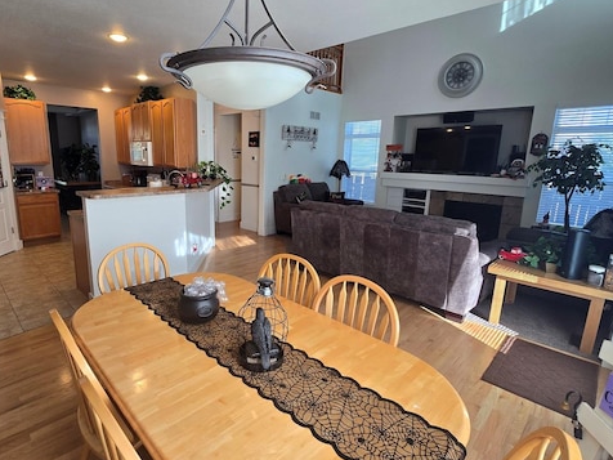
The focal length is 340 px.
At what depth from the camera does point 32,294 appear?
321cm

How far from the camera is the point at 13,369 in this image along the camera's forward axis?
83.8 inches

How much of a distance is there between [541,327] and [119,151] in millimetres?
6654

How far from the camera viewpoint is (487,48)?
583cm

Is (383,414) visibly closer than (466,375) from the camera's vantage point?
Yes

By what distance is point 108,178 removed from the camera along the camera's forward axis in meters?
6.09

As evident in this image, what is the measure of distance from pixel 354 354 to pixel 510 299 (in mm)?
3144

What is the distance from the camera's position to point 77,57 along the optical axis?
3550mm

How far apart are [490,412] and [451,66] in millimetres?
5759

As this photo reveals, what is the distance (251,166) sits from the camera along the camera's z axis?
6282 millimetres

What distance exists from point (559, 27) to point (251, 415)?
6632 millimetres

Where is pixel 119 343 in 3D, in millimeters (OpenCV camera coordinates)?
(-777, 466, 1324)

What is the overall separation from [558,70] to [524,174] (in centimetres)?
151

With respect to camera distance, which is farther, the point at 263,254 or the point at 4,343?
the point at 263,254

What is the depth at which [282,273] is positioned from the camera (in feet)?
6.95

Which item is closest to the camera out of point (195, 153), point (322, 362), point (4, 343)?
point (322, 362)

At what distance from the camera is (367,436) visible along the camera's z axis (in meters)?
1.00

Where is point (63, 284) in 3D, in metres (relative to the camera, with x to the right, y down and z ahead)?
(-2.72, 0.60, 3.49)

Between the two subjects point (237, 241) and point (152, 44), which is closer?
point (152, 44)

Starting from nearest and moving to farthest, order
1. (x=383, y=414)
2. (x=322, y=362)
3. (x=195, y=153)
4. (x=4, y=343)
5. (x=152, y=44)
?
(x=383, y=414) < (x=322, y=362) < (x=4, y=343) < (x=152, y=44) < (x=195, y=153)

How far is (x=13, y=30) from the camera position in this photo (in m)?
2.69

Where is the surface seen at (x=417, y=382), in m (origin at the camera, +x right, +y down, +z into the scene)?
(0.38, 0.53, 1.26)

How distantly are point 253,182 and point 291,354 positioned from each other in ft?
17.2
